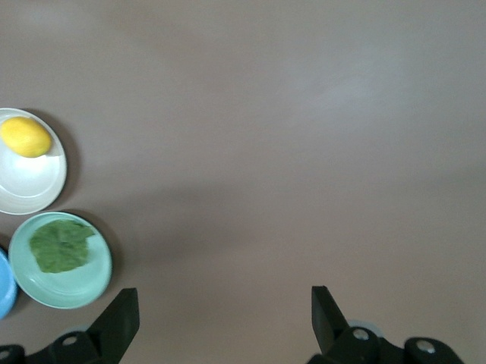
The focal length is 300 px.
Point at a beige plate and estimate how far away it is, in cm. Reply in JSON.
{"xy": [26, 186], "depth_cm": 55.4}
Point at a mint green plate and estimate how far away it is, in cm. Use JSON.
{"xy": [80, 283], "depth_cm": 57.7}
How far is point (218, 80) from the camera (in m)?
0.524
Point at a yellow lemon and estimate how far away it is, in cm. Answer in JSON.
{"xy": [26, 136], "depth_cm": 49.5}
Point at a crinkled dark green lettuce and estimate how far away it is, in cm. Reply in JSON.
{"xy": [60, 244], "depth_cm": 55.8}
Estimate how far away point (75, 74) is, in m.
0.528
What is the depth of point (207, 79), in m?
0.524
